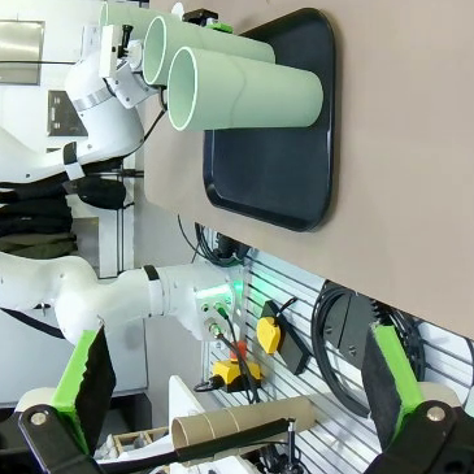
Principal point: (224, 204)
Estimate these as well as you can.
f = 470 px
What is the position of the pale mint-green plastic cup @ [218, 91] expressed in the camera frame? Axes: x right, y down, z forward. Answer in m.
[-0.006, -0.114, 0.448]
